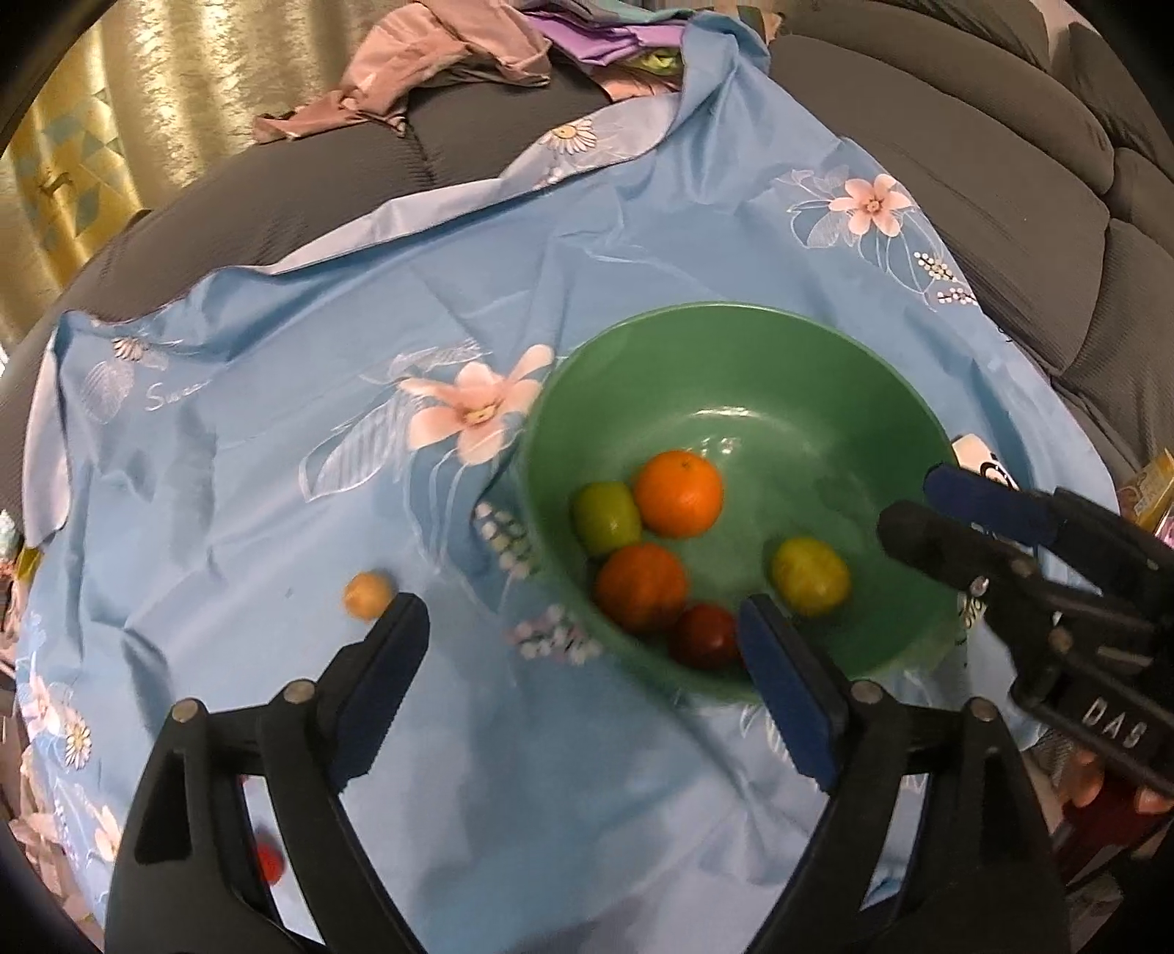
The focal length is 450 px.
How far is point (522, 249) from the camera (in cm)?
40.8
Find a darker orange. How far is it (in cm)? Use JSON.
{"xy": [641, 588], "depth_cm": 18.8}
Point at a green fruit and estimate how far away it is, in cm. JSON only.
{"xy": [604, 518], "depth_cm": 21.6}
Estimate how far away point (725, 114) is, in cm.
44.9
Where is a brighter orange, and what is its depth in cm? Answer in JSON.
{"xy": [678, 494], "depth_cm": 21.2}
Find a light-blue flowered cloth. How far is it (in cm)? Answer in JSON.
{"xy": [308, 470], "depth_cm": 23.9}
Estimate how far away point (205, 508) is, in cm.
23.6
